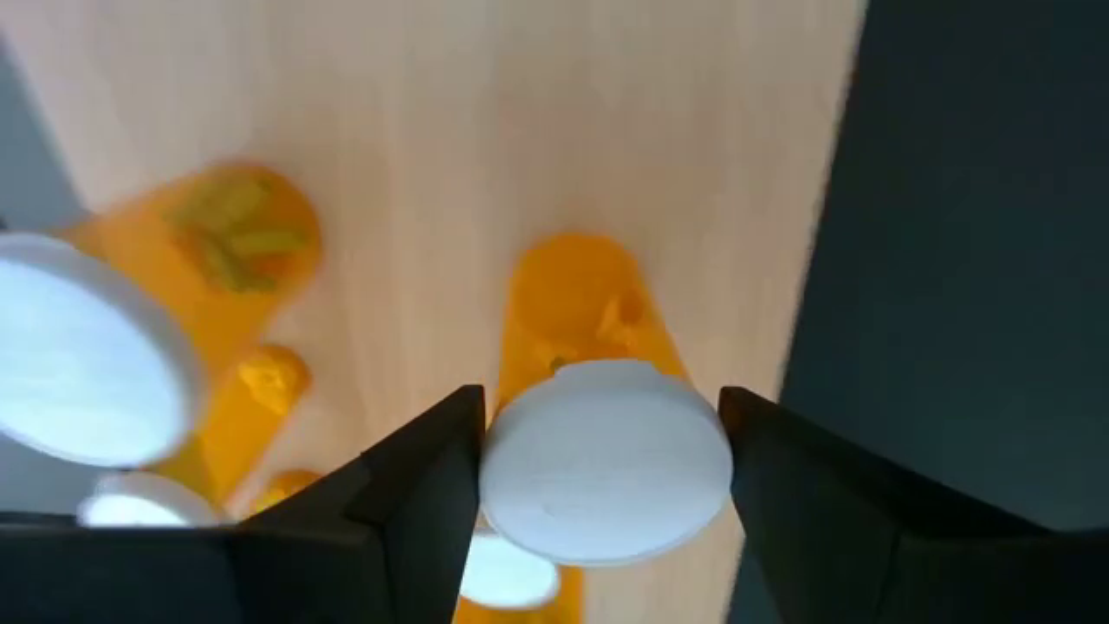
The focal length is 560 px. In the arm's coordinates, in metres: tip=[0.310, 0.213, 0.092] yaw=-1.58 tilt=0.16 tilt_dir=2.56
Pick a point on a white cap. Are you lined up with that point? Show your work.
White cap: pixel (607, 465)
Spot straight below the gripper: (611, 416)
Offset right in the picture ≈ -0.001 m
Offset up in the picture ≈ 0.006 m, after correcting for the viewing angle (in raw pixels, the point is below the landing spot)
Picture right, in the arm's axes = (cos(yaw), sin(yaw)) = (cos(-1.58), sin(-1.58)) = (-0.009, -1.000)
Picture up, in the arm's axes = (-sin(yaw), cos(yaw)) = (1.000, -0.009)
Move = offset right × picture right + offset up × picture up = -0.001 × (-0.009, -1.000) + 0.006 × (1.000, -0.009) = (0.006, 0.001) m
New position = tip + move = (0.310, 0.213) + (0.006, 0.001) = (0.316, 0.214) m
Distance to move = √(0.006² + 0.001²) = 0.006 m
Lined up (within 0.02 m)? 0.006 < 0.02, so yes
